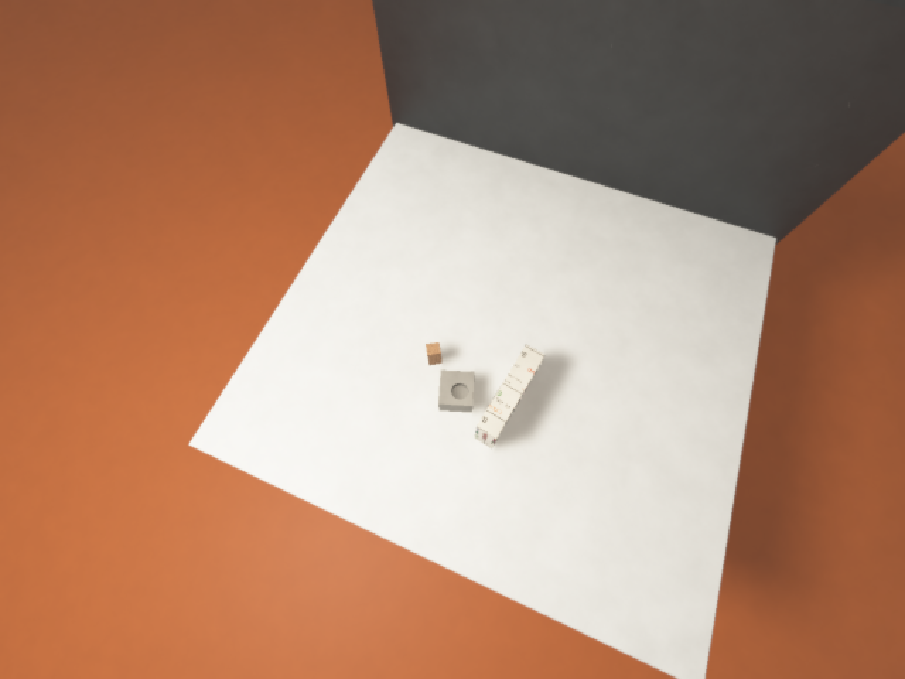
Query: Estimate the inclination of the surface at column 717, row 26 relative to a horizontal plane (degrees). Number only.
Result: 90
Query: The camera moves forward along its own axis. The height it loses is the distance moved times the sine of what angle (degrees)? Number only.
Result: 67
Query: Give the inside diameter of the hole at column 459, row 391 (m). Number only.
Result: 0.03
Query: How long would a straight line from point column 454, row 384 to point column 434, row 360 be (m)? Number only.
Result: 0.07
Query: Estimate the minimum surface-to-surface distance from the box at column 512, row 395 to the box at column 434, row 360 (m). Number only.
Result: 0.12
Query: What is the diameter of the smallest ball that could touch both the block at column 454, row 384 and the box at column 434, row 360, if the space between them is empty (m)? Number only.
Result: 0.03
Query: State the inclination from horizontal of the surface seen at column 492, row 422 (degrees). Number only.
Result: 0
